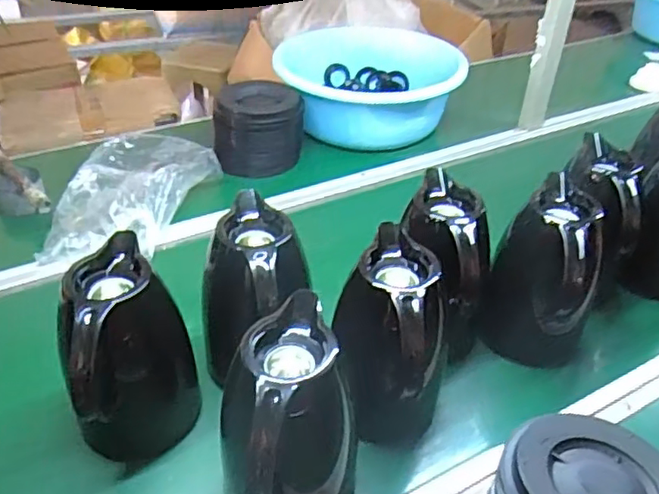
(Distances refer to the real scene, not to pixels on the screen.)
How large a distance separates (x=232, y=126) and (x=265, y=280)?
55.7cm

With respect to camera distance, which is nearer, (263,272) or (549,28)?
(263,272)

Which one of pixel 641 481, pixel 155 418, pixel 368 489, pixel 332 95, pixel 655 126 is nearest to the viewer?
pixel 641 481

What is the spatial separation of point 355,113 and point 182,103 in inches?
75.50

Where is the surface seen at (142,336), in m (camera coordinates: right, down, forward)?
(-0.182, 0.087, 0.586)

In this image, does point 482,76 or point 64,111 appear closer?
point 482,76

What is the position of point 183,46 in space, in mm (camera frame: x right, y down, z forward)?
(-651, -895, 2702)

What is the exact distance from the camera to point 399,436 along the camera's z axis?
0.66 meters

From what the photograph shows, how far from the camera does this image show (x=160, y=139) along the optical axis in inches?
40.42

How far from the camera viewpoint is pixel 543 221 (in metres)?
0.68

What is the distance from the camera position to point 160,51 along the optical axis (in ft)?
8.74

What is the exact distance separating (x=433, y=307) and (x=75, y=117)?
1217 mm

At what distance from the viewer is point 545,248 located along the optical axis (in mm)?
716

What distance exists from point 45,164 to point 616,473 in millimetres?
1217

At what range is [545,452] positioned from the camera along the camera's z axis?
39.6 cm

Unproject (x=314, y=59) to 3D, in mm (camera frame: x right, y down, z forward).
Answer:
(-33, -421, 1360)

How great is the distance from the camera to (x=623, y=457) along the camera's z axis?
0.41 meters

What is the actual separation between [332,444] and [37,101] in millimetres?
1361

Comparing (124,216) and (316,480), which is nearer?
(316,480)

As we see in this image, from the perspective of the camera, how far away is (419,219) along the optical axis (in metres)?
0.68

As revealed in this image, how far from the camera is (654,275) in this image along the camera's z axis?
0.86 meters

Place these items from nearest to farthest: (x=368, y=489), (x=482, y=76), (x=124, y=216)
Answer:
(x=368, y=489) → (x=124, y=216) → (x=482, y=76)

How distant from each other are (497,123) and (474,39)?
0.66 metres
